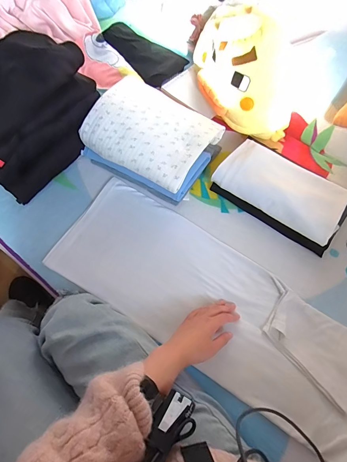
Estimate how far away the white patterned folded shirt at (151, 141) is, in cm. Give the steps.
Edges: (94, 104), (195, 161)
Real size ≈ 25.1 cm
Apparent size = √((195 − 94)² + (161 − 104)²) = 116 px
Focal length ≈ 300 px
Depth = focal length × real size ÷ apparent size = 300 × 25.1 ÷ 116 = 64.9 cm
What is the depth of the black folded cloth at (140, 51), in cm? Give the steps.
Edges: (102, 32), (178, 74)
Real size ≈ 25.3 cm
Apparent size = √((178 − 102)² + (74 − 32)²) = 87 px
Depth = focal length × real size ÷ apparent size = 300 × 25.3 ÷ 87 = 87.2 cm
